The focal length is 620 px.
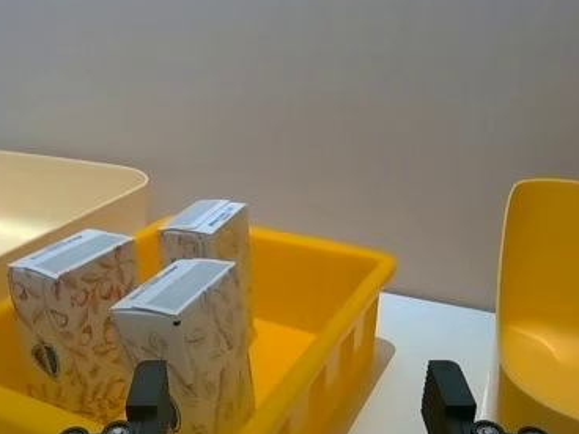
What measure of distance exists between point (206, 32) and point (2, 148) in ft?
0.892

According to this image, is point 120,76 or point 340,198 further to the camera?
point 120,76

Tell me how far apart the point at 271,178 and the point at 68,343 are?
0.273 m

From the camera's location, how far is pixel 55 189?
23.53 inches

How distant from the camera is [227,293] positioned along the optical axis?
0.294m

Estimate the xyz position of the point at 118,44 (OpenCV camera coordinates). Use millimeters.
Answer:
(-151, -152, 550)

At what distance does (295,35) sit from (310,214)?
0.146 m

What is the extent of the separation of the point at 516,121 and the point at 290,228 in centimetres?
20.1

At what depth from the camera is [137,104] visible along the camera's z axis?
1.843 ft

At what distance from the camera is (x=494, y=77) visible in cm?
45.3

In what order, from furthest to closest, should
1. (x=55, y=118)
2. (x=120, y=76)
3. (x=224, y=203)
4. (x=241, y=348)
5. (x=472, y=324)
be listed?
(x=55, y=118) → (x=120, y=76) → (x=472, y=324) → (x=224, y=203) → (x=241, y=348)

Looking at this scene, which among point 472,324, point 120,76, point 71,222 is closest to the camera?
point 71,222

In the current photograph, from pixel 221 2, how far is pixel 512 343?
0.345 metres

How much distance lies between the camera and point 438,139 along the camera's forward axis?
479mm

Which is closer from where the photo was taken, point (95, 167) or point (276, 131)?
point (276, 131)

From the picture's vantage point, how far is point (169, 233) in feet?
1.169

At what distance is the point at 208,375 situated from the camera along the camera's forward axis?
0.275 meters

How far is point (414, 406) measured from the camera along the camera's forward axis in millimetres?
376

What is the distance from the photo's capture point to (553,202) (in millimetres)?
436

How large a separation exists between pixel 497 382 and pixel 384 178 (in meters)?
0.301

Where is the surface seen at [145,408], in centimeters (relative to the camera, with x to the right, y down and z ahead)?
(-3.6, 4.8, 14.9)

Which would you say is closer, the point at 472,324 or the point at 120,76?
the point at 472,324

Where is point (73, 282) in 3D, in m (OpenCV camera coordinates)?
(-0.106, 0.032, 0.298)
